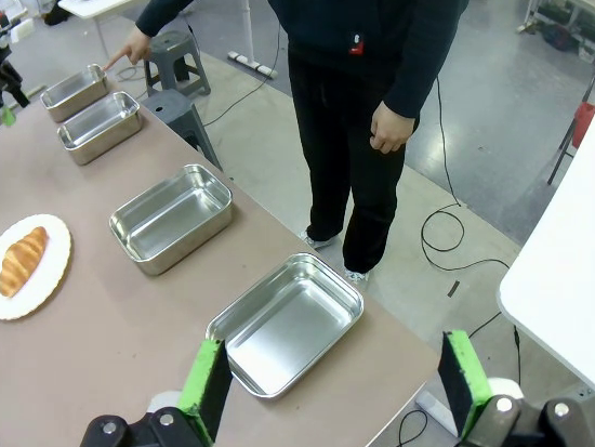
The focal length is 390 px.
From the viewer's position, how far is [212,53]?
2819 mm

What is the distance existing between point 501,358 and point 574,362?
0.964 metres

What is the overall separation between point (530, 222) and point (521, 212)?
7.1 cm

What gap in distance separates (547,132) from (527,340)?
1.527m

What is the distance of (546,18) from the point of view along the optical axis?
10.391ft

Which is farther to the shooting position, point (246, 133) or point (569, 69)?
point (569, 69)

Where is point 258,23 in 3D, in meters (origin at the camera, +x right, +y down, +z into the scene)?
(-0.358, -1.752, 3.114)

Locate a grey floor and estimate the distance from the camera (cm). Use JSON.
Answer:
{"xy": [508, 112], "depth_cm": 227.6}

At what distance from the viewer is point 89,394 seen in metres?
0.460

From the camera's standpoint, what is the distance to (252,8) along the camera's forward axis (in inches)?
133.22

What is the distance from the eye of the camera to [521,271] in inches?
22.56

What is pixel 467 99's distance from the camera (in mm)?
2353

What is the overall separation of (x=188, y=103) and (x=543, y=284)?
5.023 ft

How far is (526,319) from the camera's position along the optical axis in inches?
20.37

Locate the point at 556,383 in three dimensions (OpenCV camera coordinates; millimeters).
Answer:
(1016, 625, 1207)

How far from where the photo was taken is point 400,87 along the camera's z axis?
2.350 feet

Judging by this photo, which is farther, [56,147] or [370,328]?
[56,147]

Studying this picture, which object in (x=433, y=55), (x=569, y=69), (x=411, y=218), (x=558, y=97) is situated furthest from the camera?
(x=569, y=69)
